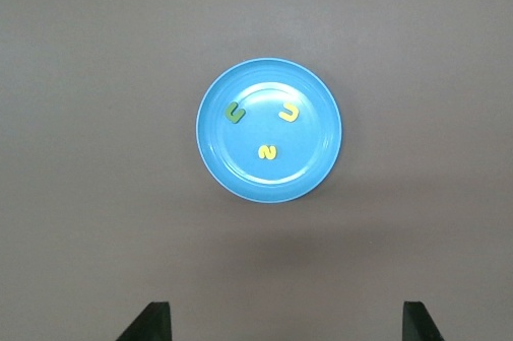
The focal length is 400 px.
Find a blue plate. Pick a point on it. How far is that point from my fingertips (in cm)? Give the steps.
Where the fingertips would meet: at (288, 310), depth ≈ 16.4 cm
Blue plate: at (267, 117), depth ≈ 54.9 cm
Ahead = object depth - fingertip depth = 54.9 - 16.4 = 38.5 cm
Right of the fingertips ≈ -5.3 cm
Down from the fingertips ≈ -12.4 cm
Straight-line distance = √(ahead² + right² + down²) = √(38.5² + (-5.3)² + (-12.4)²) = 40.8 cm
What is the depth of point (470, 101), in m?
0.556
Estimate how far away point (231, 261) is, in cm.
58.5
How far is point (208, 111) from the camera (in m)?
0.537
